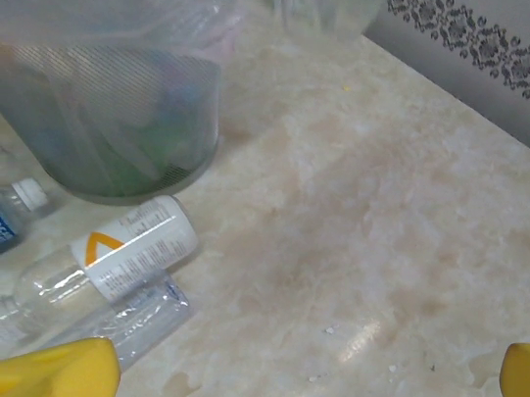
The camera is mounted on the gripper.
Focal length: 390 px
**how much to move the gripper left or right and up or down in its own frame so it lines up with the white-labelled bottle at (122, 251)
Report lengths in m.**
0.167 metres left, then 0.104 metres down

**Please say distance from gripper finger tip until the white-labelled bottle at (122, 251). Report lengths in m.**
0.300 metres

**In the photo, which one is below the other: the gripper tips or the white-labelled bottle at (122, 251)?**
the gripper tips

